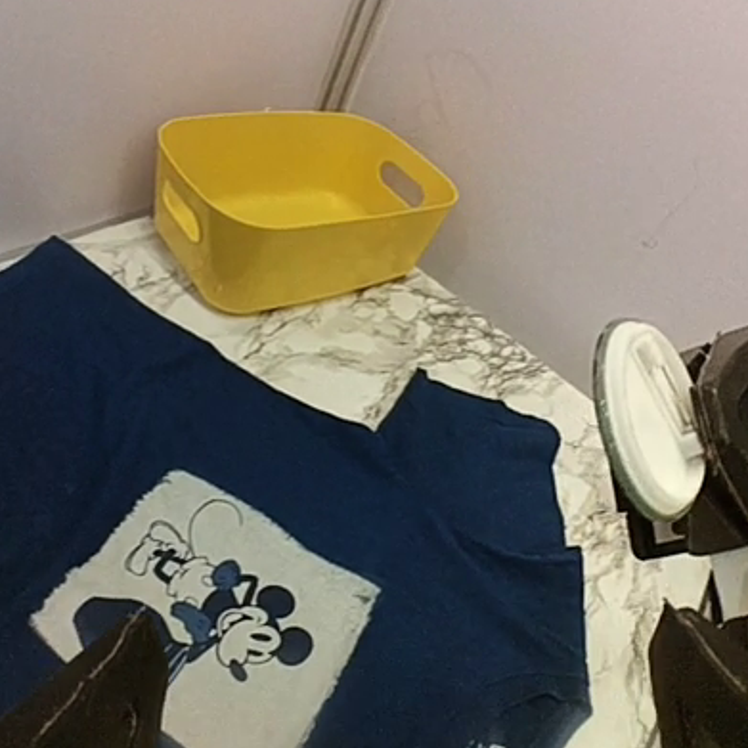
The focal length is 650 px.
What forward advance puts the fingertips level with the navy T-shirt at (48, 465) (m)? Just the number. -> 0.268
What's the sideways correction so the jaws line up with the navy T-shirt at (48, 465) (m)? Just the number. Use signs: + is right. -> -0.258
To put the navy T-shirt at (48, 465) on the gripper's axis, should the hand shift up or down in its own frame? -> down
